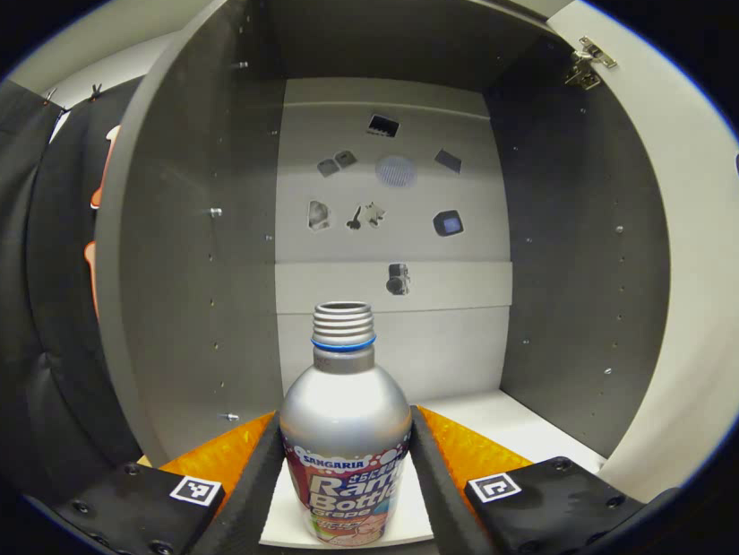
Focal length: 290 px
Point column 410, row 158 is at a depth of 16 inches.
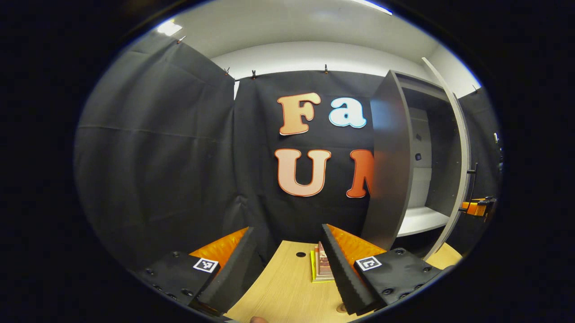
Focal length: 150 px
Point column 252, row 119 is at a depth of 37 inches.
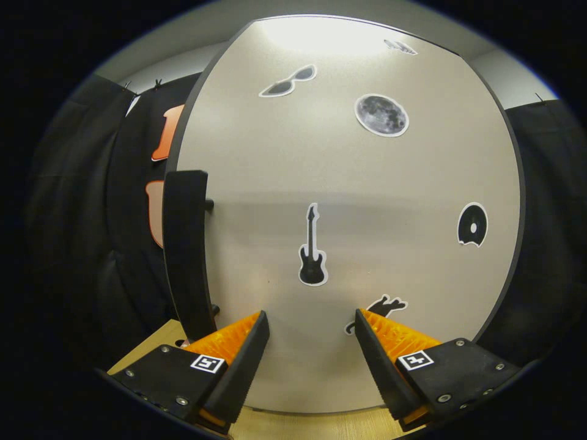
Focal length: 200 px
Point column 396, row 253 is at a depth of 6 inches.
